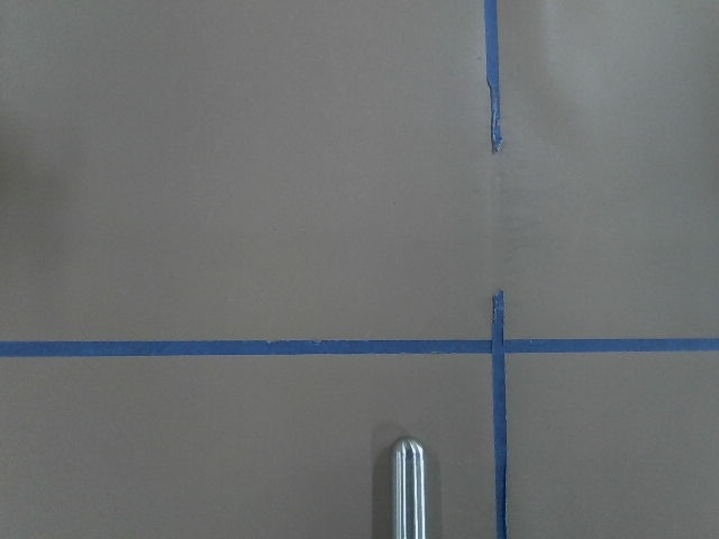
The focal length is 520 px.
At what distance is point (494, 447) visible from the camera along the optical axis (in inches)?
14.84

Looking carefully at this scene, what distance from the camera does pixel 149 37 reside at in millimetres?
367

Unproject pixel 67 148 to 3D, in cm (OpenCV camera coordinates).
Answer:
(-19.7, -8.4, 35.1)

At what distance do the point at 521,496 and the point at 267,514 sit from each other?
180mm

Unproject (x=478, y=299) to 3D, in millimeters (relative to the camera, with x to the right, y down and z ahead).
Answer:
(87, 20, 386)

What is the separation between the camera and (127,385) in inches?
13.52

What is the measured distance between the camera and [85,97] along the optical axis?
356mm

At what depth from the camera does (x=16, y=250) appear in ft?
1.117

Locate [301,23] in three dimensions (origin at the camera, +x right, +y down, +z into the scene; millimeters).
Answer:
(-43, -184, 385)

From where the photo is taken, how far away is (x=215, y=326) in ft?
1.166

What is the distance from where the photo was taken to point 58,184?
0.348 meters

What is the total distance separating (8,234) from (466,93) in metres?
0.336

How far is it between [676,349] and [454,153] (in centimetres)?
23.1

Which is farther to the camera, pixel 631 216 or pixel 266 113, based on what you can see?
pixel 631 216

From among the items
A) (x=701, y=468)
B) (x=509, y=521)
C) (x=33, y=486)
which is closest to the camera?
(x=33, y=486)

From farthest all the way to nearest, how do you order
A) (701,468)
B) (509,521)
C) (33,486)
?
1. (701,468)
2. (509,521)
3. (33,486)

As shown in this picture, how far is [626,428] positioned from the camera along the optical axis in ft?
1.290

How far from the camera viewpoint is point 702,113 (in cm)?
43.0

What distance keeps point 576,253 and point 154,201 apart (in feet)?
1.023

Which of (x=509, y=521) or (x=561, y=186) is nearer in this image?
(x=509, y=521)

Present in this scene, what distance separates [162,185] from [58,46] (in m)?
0.119

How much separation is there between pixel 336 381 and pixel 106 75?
0.265 meters

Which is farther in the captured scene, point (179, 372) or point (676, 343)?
point (676, 343)
